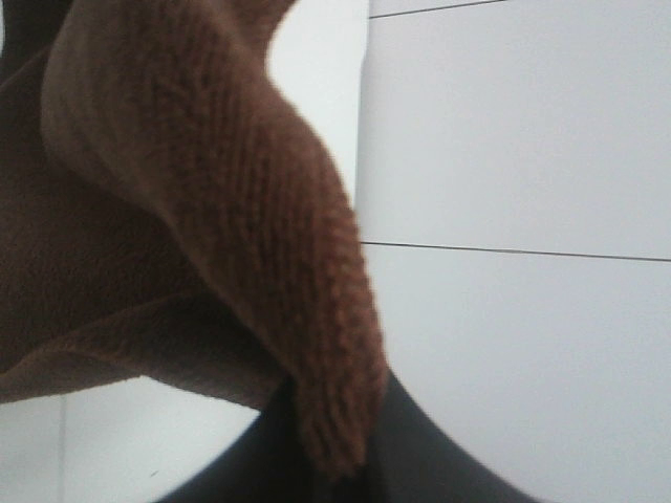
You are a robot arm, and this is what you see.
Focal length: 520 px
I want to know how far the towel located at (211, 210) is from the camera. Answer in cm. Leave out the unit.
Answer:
9.1
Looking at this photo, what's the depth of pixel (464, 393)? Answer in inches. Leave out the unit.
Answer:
29.5
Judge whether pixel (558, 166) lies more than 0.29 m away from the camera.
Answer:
Yes.
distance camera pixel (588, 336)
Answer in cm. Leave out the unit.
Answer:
67.9
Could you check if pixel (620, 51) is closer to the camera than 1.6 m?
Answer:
Yes.
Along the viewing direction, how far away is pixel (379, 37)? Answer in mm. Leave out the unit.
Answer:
812
